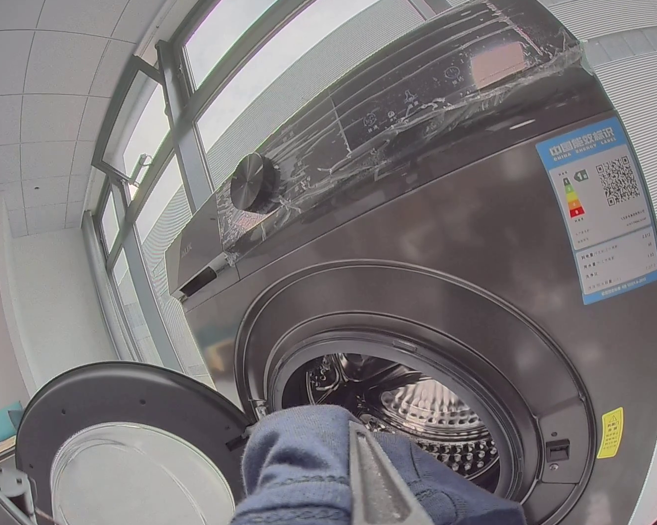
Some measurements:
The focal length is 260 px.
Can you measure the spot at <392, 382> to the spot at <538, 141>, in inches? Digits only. 21.9
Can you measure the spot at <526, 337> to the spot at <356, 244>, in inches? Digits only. 6.0
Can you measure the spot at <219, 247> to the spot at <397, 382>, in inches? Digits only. 19.1
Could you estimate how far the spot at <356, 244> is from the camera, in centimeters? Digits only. 21.2
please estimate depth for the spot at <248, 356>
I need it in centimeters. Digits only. 33.8
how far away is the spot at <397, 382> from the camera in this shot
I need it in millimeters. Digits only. 545
